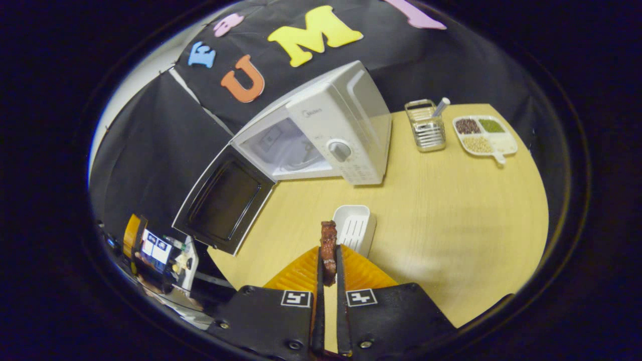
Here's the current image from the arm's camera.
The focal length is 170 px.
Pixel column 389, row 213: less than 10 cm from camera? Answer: no
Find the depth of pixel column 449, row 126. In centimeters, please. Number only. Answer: 29.9
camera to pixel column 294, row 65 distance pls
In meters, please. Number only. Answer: 0.492
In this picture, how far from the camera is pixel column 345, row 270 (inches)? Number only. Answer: 3.8
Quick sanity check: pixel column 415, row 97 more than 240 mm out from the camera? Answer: yes
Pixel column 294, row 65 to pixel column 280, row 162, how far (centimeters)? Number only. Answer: 49.1
